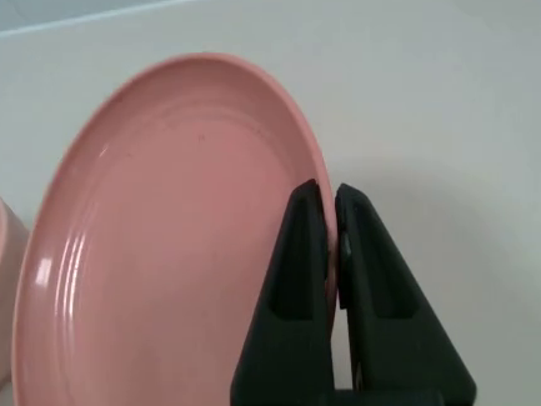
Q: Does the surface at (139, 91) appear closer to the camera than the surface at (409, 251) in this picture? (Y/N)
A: Y
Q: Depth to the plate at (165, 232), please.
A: 0.171 meters
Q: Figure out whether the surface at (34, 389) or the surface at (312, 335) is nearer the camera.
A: The surface at (312, 335)
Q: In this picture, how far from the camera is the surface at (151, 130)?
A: 0.180 meters
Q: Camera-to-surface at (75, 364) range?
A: 0.177 meters
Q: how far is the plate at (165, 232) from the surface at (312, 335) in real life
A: 0.111 meters
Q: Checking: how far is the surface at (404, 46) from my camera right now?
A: 0.319 meters
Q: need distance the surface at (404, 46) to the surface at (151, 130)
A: 0.232 meters
